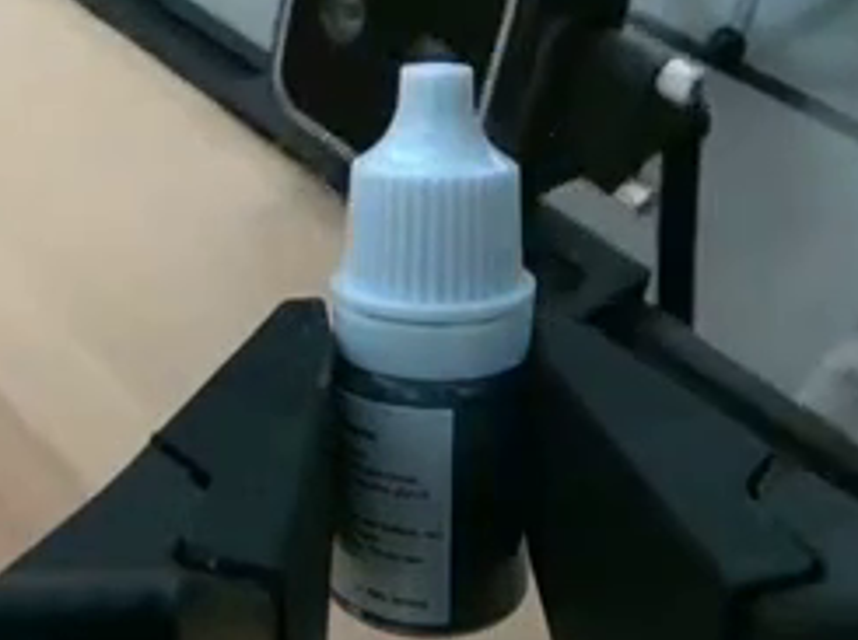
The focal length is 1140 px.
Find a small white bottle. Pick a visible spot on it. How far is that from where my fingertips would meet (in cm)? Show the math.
Where the fingertips would meet: pixel (440, 359), depth ~ 11.0 cm
Small white bottle: pixel (432, 302), depth ~ 9.2 cm
Forward = object depth - fingertip depth = 9.2 - 11.0 = -1.8 cm
Right of the fingertips ~ -0.2 cm
Down from the fingertips ~ -0.8 cm
Total distance = sqrt(forward**2 + right**2 + down**2) = sqrt((-1.8)**2 + (-0.2)**2 + (-0.8)**2) = 2.0 cm
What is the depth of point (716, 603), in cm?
6.6
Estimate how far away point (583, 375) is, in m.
0.090
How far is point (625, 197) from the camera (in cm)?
15.9
